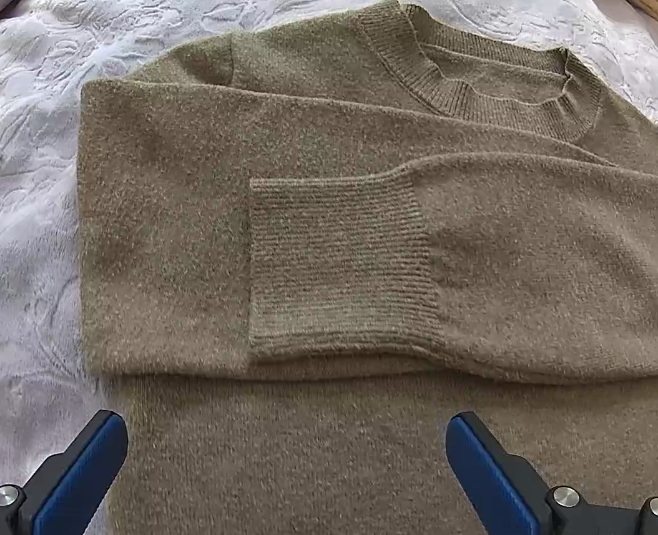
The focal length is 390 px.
Q: How far away from the viewer does the olive-brown knit sweater at pixel (406, 263) sit? In m, please.
A: 0.155
Q: please estimate depth for point (600, 436)
In m, please.
A: 0.140
Q: Say which is nearer to the lens: point (125, 194) or point (336, 56).
A: point (125, 194)
